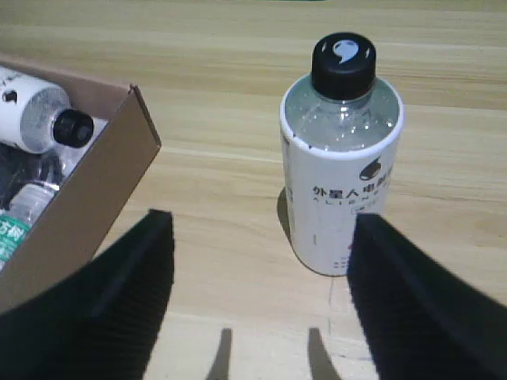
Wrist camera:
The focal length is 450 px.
The width of the white bottle at (341, 112) is 5.8 cm.
In this image, the depth of the white bottle at (341, 112) is roughly 21.6 cm.
